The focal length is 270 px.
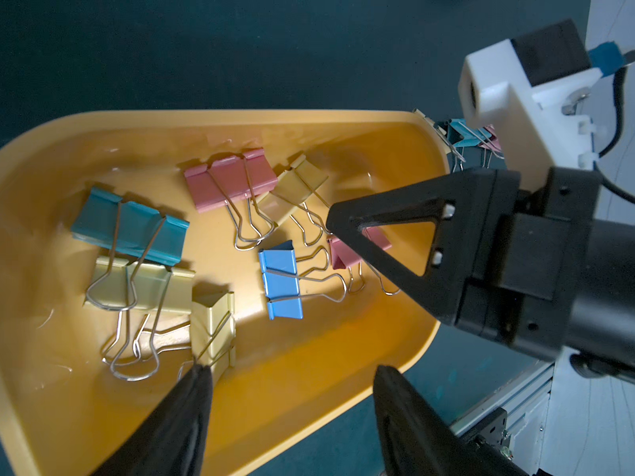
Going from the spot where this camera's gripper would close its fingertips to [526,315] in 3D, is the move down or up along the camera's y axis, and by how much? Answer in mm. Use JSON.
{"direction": "up", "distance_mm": 20}

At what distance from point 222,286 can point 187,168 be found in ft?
0.24

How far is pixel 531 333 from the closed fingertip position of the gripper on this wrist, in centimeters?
9.1

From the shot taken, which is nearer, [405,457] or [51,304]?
[405,457]

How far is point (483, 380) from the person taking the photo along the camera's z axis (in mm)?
415

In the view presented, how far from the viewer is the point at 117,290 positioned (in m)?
0.13

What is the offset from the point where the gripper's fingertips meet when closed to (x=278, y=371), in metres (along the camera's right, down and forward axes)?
(-0.020, 0.038, 0.089)

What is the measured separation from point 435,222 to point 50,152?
0.17 meters

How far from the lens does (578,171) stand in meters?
0.11

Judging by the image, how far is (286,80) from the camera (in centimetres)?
17.9

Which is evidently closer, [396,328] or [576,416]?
[396,328]

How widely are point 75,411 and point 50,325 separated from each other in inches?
1.55

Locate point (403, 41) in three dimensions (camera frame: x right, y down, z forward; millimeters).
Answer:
(73, -158, 232)

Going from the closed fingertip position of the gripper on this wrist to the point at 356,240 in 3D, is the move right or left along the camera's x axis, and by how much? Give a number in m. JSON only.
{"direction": "right", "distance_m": 0.030}

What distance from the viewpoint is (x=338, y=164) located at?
8.30 inches

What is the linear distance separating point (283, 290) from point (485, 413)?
418 millimetres

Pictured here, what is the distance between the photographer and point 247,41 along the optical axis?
161 millimetres

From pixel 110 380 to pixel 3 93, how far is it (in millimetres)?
145

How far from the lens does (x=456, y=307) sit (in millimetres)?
125

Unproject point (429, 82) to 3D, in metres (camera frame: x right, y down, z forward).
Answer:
(0.103, -0.137, 0.257)

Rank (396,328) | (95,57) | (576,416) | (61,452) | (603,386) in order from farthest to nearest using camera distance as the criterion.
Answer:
1. (576,416)
2. (603,386)
3. (396,328)
4. (95,57)
5. (61,452)

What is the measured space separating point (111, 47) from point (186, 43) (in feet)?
0.12

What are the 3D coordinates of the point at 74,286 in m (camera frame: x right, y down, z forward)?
(-0.127, 0.024, 0.129)

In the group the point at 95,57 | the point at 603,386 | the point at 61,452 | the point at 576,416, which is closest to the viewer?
the point at 61,452

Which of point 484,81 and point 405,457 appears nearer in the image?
point 405,457

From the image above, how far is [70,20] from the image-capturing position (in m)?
0.12

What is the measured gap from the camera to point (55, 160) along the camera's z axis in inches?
3.49
